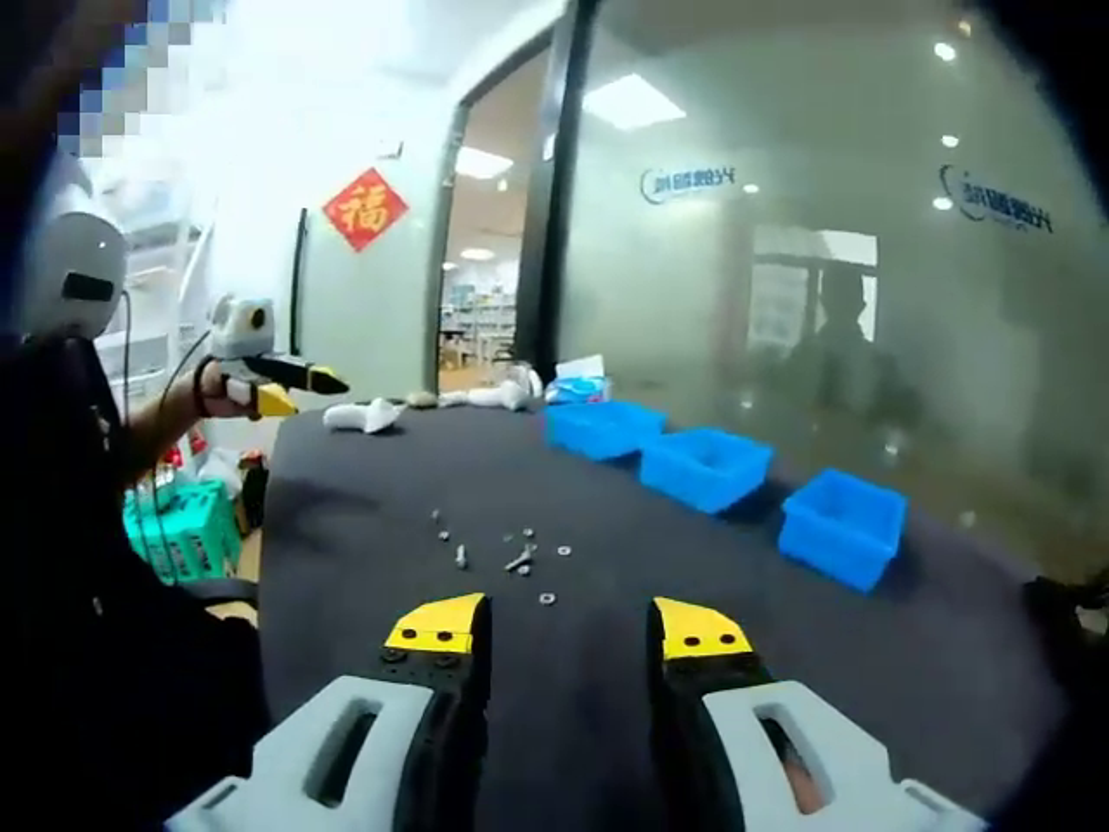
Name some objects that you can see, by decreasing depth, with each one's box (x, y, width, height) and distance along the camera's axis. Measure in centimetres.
- blue plastic bin: [544, 400, 121, 61], 48.9 cm
- blue plastic bin: [639, 428, 134, 87], 35.9 cm
- blue plastic bin: [778, 470, 130, 123], 24.3 cm

